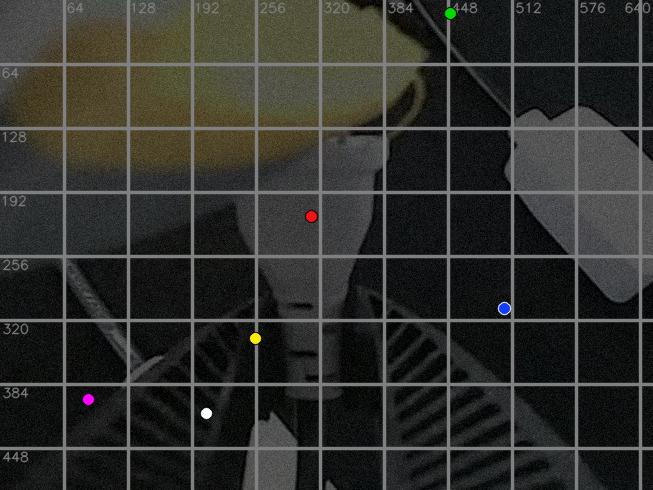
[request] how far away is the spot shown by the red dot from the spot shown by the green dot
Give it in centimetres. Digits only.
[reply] 17.6
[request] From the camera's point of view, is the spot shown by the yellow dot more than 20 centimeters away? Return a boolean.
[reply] false
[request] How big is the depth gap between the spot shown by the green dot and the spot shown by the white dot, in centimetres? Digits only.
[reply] 16.9
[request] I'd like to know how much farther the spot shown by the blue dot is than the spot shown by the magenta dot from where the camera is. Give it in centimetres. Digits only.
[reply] 3.2
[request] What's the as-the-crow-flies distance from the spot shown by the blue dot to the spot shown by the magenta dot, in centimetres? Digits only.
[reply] 11.6
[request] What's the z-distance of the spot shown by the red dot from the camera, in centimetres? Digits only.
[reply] 11.4
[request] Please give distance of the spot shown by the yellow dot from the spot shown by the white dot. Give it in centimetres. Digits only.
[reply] 1.8
